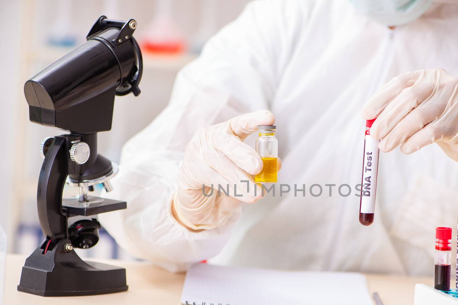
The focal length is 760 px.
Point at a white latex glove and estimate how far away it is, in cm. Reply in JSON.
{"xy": [433, 118], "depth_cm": 79.3}
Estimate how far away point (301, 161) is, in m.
1.100
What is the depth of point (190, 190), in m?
0.866
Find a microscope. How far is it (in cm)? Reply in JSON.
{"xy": [78, 158], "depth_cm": 81.1}
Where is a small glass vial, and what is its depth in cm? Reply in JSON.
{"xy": [267, 154], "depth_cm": 80.5}
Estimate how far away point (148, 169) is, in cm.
95.4
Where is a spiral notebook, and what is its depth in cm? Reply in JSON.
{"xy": [277, 292], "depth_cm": 89.5}
